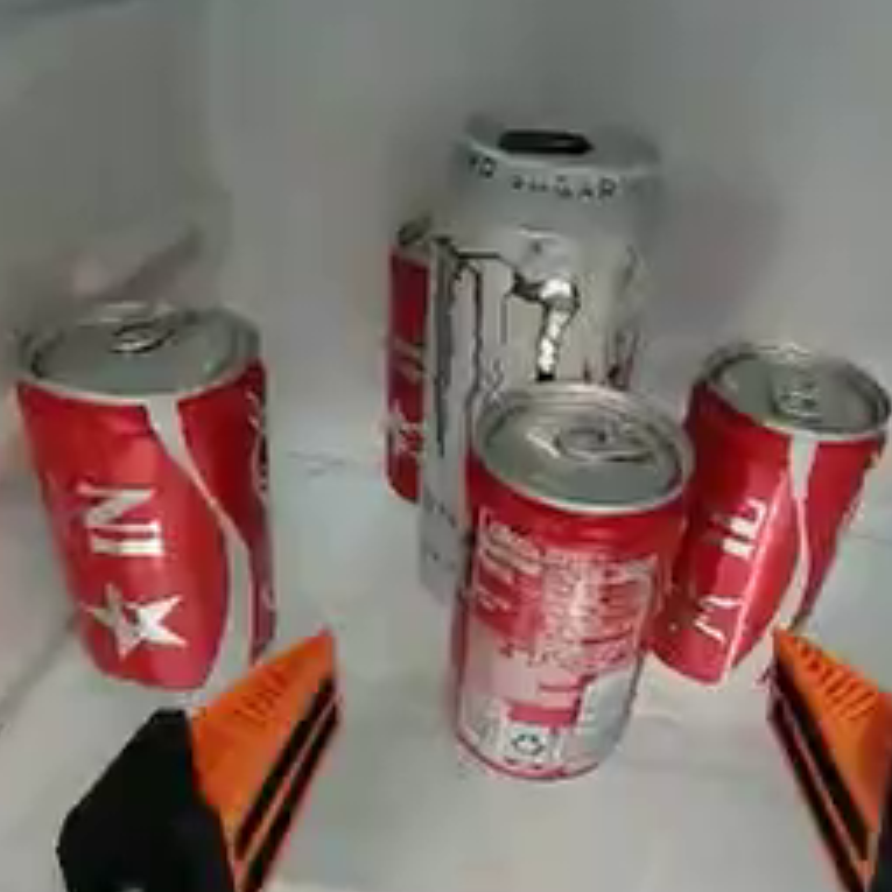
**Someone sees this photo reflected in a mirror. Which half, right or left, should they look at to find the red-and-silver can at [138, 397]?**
right

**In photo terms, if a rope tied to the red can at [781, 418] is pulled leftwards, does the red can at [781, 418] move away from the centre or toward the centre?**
toward the centre

